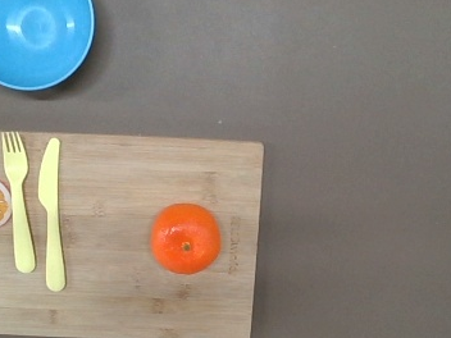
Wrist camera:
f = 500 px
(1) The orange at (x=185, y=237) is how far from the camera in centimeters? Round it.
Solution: 50 centimetres
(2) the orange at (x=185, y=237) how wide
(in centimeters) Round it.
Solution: 7 centimetres
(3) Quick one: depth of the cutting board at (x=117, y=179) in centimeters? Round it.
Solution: 55 centimetres
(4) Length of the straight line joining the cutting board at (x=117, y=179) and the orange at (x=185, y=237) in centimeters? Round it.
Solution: 11 centimetres
